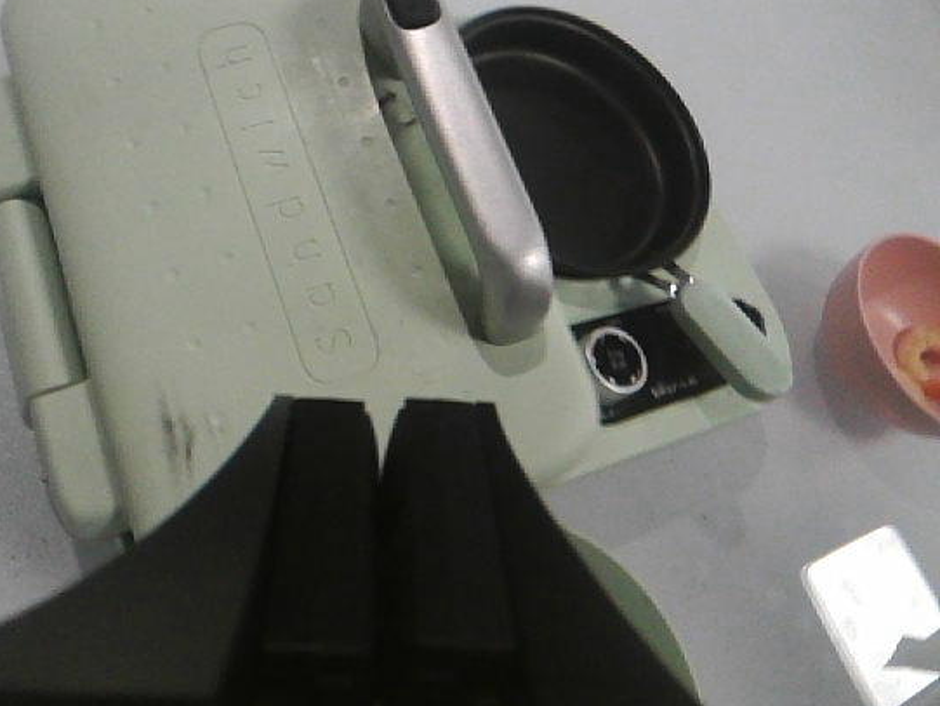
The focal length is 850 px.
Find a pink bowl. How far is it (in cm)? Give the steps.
Position in the image: (883, 296)
Edge pixels: (880, 240), (880, 412)
Apparent size = 412 - 240 = 172 px
Actual size ≈ 10.7 cm
Depth = focal length · actual size / apparent size = 850 · 10.7 / 172 = 52.9 cm
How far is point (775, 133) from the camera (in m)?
0.642
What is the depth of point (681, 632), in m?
0.436
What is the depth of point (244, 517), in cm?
8.8
